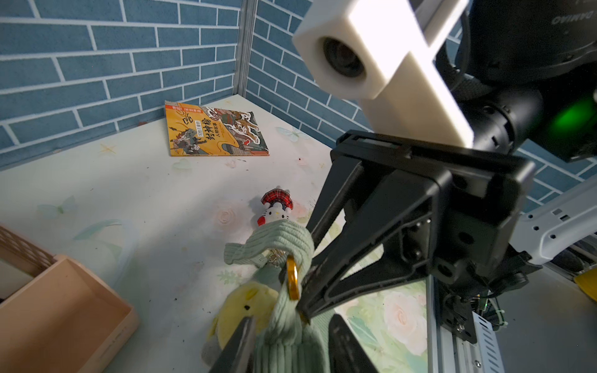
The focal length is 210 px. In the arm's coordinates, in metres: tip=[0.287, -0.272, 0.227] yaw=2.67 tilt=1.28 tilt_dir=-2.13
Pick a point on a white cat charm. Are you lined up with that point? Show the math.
White cat charm: pixel (274, 209)
Going straight down, the gripper lands at: (290, 321)
Gap right in the image ≈ 0.018 m (measured in the arm's xy plane; from this camera angle, the point appears left of the landing spot)
Gap up in the image ≈ 0.230 m
Image right, in the arm's axes = (cos(yaw), sin(yaw)) = (cos(2.67), sin(2.67)) = (-0.891, 0.454)
Image up, in the arm's axes = (-sin(yaw), cos(yaw)) = (-0.454, -0.891)
Move = gap right * image right + gap up * image up = 0.018 * (-0.891, 0.454) + 0.230 * (-0.454, -0.891) = (-0.120, -0.197) m
New position = tip + move = (0.287, -0.272) + (-0.120, -0.197) = (0.167, -0.469) m
Distance to move = sqrt((-0.120)^2 + (-0.197)^2) = 0.231 m
Lined up (within 0.02 m)? 0.231 >= 0.02, so no
